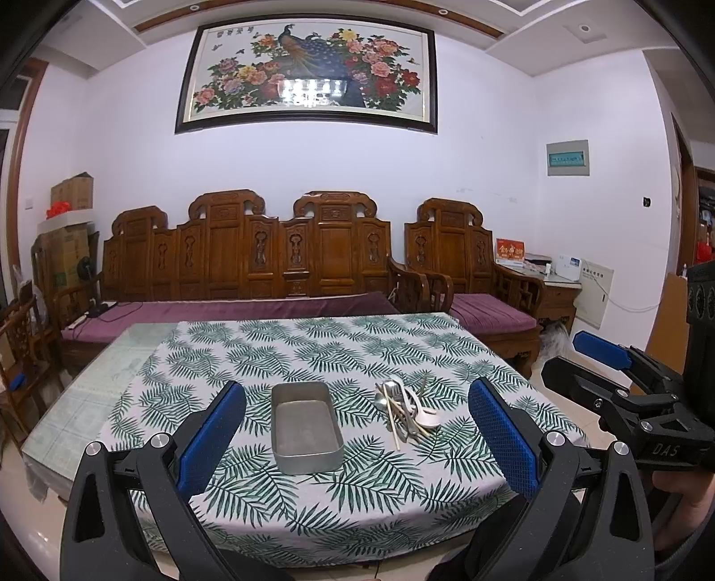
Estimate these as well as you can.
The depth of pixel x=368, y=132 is 1.55 meters.
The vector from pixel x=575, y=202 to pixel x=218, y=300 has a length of 2.63 meters.
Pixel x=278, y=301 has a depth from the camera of 1.55 meters.
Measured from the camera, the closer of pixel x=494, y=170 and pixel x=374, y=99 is pixel x=374, y=99.
